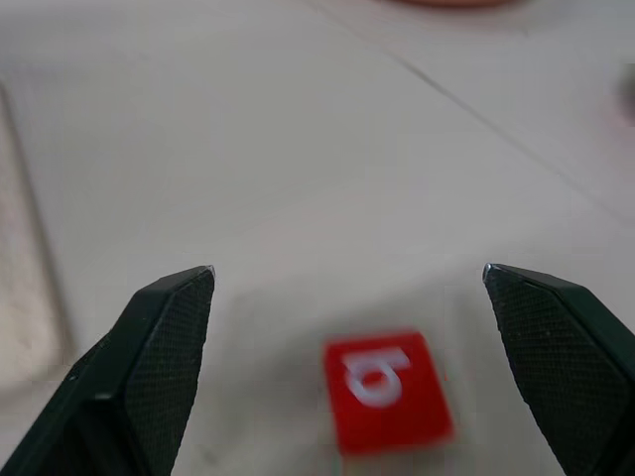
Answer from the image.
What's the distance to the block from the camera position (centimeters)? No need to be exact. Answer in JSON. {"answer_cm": 10}
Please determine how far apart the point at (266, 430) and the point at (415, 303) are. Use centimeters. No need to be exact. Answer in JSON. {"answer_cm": 6}
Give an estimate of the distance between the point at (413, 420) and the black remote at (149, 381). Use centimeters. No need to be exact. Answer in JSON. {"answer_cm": null}
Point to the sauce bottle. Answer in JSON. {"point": null}
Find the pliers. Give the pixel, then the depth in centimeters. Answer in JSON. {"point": null, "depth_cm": null}
